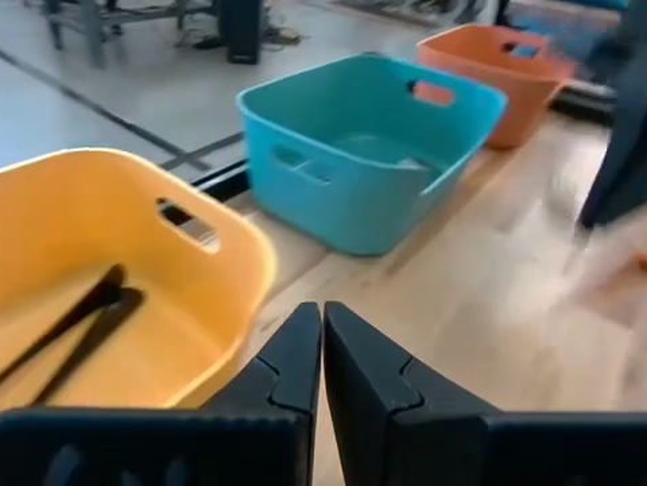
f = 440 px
Identify whichever of the surface at (363, 277) and the surface at (148, 108) lies farther from the camera. Answer in a sentence.
Answer: It would be the surface at (148, 108).
How far does the surface at (223, 273) lie from the point of view of this shot? Tell me briefly.
Answer: Depth: 20.8 cm.
What's the depth of the surface at (368, 450) in this frame? Tell me briefly.
Answer: About 7.0 cm from the camera.
The surface at (159, 138) and the surface at (272, 242): which one is nearer to the camera? Answer in a sentence.
Answer: The surface at (272, 242) is closer.
